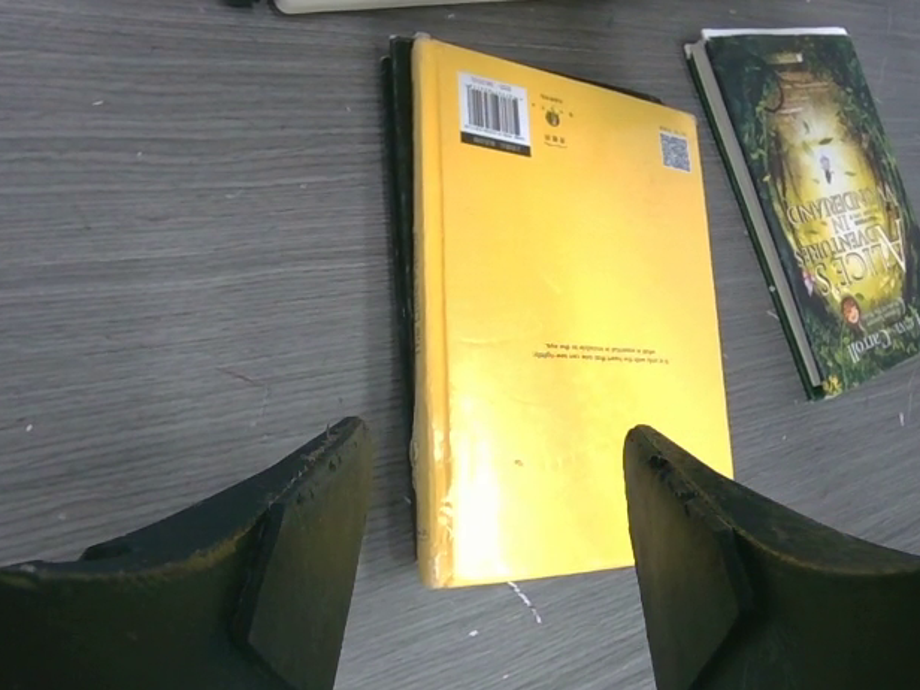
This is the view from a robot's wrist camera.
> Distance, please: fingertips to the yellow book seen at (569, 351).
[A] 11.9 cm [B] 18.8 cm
A
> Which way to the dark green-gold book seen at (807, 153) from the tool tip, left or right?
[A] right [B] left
A
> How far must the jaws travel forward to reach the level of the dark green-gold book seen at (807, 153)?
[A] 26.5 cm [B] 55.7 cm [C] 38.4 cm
A
